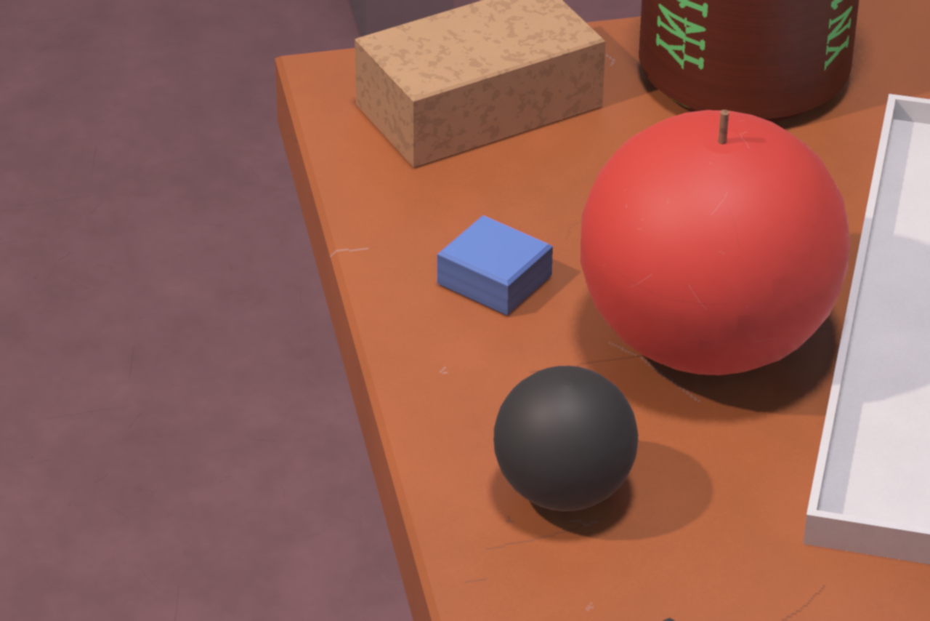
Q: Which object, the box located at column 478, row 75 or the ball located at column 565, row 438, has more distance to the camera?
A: I'd go with the box.
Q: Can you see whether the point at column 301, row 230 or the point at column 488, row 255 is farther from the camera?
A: The point at column 301, row 230, I'd say.
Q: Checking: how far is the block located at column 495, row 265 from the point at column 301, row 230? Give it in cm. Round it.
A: Around 157 centimetres, point to point.
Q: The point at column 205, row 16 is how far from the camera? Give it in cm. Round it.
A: Estimated at 268 centimetres.
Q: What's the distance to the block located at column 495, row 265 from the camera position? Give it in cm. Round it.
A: Depth: 86 centimetres.
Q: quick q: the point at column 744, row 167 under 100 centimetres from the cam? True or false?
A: True.
